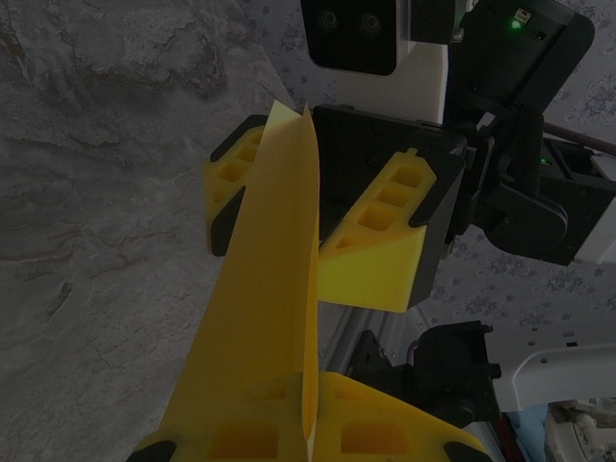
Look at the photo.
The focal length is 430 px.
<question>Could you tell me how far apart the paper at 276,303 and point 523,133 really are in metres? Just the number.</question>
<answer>0.188</answer>
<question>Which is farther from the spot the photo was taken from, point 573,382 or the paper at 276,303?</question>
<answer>point 573,382</answer>
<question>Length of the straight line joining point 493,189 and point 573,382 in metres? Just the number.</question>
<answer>0.211</answer>
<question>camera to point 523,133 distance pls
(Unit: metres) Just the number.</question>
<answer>0.230</answer>
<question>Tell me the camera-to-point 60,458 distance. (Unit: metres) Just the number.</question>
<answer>0.205</answer>
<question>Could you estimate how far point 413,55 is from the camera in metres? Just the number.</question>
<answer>0.174</answer>
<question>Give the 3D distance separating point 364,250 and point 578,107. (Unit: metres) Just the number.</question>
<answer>0.570</answer>
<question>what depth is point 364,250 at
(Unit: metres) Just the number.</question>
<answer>0.132</answer>
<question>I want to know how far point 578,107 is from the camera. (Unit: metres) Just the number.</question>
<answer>0.560</answer>
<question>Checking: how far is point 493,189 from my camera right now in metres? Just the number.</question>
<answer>0.235</answer>
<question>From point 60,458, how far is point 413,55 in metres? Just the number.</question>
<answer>0.250</answer>
